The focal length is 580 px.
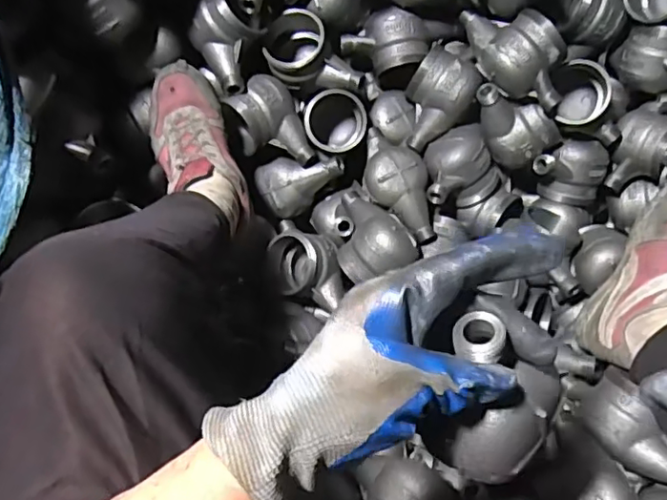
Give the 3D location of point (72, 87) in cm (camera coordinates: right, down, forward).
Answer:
(-26.9, -16.8, 60.7)

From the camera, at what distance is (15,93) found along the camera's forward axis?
1.574ft

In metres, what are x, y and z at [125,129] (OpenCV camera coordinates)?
(-0.247, -0.144, 0.696)

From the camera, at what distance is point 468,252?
27.3 cm

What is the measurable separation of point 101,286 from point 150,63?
0.47 m

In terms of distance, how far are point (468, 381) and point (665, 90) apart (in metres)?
0.62

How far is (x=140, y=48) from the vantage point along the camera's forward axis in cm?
66.8

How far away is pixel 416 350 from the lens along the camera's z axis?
0.866 ft

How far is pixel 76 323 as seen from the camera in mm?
286

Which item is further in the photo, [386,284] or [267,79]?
[267,79]

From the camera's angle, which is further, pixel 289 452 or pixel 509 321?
pixel 509 321

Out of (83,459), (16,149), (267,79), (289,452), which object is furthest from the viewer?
(267,79)

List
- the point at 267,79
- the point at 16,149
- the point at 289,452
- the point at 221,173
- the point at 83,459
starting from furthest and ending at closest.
the point at 267,79
the point at 221,173
the point at 16,149
the point at 83,459
the point at 289,452

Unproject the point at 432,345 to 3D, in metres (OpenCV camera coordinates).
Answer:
(0.049, 0.047, 0.281)

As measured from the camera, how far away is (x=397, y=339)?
0.864ft

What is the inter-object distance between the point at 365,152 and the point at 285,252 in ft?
0.55

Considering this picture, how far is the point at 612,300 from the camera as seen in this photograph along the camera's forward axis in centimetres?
64.8

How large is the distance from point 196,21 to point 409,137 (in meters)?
0.29

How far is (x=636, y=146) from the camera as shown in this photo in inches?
28.16

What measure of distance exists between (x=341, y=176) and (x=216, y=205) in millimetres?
221

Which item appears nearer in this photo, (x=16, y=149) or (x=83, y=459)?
(x=83, y=459)

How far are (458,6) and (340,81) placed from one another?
177 millimetres

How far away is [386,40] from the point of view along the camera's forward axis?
2.337ft
